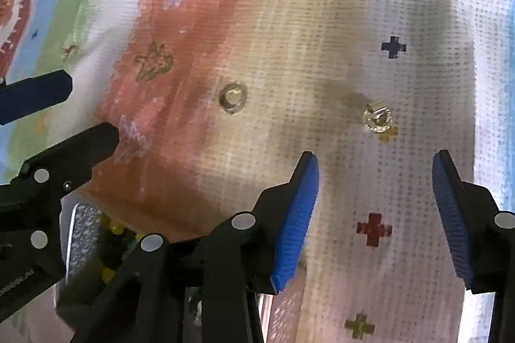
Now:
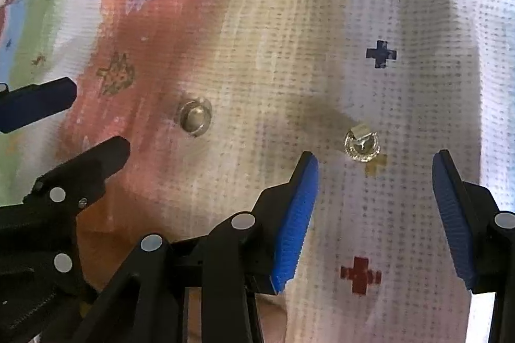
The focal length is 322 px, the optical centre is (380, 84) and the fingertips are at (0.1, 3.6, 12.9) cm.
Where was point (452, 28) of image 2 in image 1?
[452, 27]
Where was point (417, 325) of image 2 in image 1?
[423, 274]
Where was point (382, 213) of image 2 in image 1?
[393, 176]
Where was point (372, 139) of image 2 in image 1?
[386, 114]
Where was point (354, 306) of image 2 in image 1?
[367, 257]
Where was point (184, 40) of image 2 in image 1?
[221, 33]
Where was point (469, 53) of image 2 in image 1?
[466, 47]
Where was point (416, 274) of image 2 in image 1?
[421, 228]
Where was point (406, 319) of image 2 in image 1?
[413, 269]
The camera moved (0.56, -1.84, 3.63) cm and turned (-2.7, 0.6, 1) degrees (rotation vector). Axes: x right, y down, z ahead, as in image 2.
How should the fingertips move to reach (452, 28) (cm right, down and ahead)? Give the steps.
In image 1: (452, 27)
Lens distortion: small
With the camera's turn undone = (452, 27) rotated by (2.7, -0.6, -1) degrees = (448, 10)
Disparity in y = 10 - 28 = -18 px
Pixels from centre = 10 - 84 = -74 px
Depth = (focal length * move down - pixels from centre * move ahead) / disparity = (322 * (-1.84) - (-74) * 3.63) / (-18) = (-592.48 - (-268.62)) / (-18) = -323.86 / (-18) = 18.0 cm
Right of the camera = (x - centre x) * depth / focal length = (452 - 380) * 18.0 / 322 = 4.0 cm
Down from the camera = (y - centre y) * depth / focal length = (28 - 84) * 18.0 / 322 = -3.1 cm
From the fingertips = (right, down, depth) - fingertips = (4.0, -3.1, 18.0) - (0.1, 3.6, 12.9) = (3.9, -6.7, 5.1) cm
Would closing now pinch that exact spot? no
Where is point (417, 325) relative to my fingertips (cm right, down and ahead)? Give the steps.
In image 1: (423, 274)
Lens distortion: too large to triangulate
Depth ≈ 12.0 cm
Right of the camera ≈ 1.8 cm
Down from the camera ≈ 11.4 cm
From the fingertips = (right, down, depth) - fingertips = (1.8, 11.4, 12.0) - (0.1, 3.6, 12.9) = (1.7, 7.8, -0.9) cm
Would closing now pinch that exact spot? no
